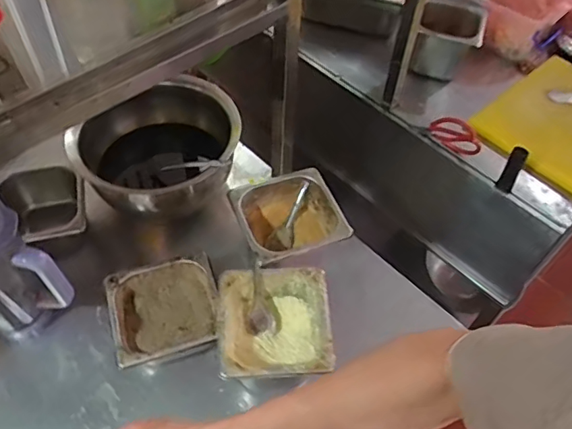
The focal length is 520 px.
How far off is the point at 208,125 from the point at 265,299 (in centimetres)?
41.1

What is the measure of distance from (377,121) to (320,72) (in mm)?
195

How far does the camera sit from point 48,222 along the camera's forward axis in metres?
1.05

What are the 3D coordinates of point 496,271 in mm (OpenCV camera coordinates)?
(526, 143, 1293)

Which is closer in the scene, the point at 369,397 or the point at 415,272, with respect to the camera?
the point at 369,397

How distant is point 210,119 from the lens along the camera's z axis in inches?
41.48

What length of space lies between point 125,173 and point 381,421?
0.88 metres

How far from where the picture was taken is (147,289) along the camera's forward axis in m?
0.88

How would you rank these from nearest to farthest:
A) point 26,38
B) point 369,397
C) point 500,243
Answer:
point 369,397
point 26,38
point 500,243

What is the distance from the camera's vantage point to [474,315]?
5.379ft

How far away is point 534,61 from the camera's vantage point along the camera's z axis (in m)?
1.54

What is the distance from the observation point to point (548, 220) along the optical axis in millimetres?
1095

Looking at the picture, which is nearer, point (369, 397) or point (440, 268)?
point (369, 397)

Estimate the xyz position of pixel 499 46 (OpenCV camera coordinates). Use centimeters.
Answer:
(61.5, -48.2, 148.7)

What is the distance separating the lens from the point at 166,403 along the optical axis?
83.7 centimetres

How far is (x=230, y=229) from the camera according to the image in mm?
1104

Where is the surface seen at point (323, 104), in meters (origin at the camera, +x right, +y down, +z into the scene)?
(0.100, -0.294, 1.382)

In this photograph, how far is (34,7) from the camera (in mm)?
519

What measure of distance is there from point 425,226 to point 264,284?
66.4cm

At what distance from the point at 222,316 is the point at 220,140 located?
0.44 meters

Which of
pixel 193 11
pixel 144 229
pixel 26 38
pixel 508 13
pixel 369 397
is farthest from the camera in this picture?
pixel 508 13

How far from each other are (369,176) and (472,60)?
38.7 centimetres

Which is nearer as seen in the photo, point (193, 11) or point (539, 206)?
point (193, 11)
